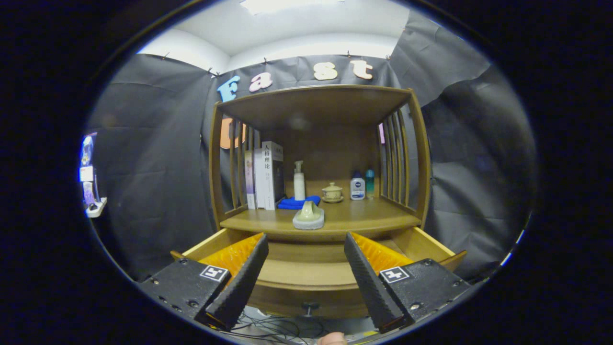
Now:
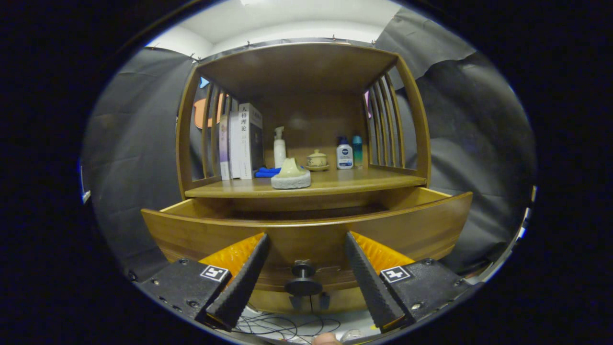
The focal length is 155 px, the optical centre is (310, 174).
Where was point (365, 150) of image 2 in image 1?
[377, 182]
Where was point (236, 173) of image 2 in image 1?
[261, 204]
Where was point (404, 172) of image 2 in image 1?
[406, 210]
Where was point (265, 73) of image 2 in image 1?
[284, 112]
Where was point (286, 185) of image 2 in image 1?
[304, 227]
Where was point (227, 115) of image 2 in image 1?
[252, 152]
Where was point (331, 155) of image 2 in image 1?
[345, 187]
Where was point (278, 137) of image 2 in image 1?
[298, 170]
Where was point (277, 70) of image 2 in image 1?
[294, 109]
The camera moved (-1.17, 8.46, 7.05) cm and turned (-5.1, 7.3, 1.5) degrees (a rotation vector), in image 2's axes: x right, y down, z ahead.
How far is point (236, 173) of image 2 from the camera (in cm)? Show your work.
In image 1: (261, 204)
Lens distortion: too large to triangulate
Depth by eye ≈ 43.7 cm
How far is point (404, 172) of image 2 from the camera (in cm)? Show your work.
In image 1: (406, 210)
Lens distortion: too large to triangulate
Depth by eye ≈ 35.1 cm
